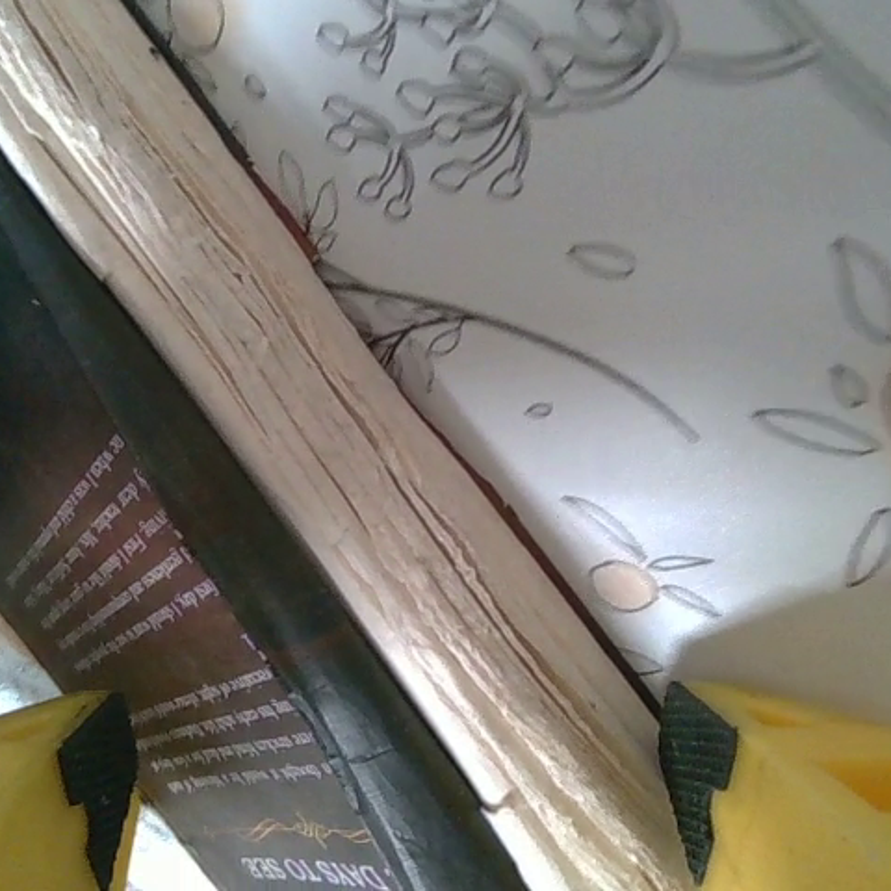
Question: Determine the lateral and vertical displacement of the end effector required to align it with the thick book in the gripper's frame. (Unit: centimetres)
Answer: Jog 5.8cm to the left and 2.6cm up.

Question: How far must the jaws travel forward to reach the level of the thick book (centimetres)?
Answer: Around 3.8cm forward.

